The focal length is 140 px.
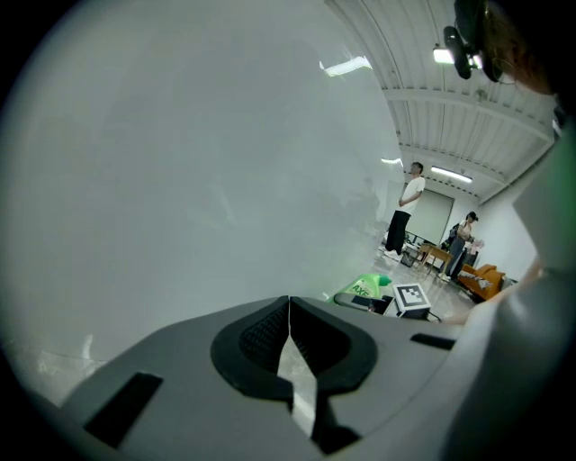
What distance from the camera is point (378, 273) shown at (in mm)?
897

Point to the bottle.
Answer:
(364, 289)

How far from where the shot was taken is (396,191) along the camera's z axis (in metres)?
0.514

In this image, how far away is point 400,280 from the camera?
0.898m
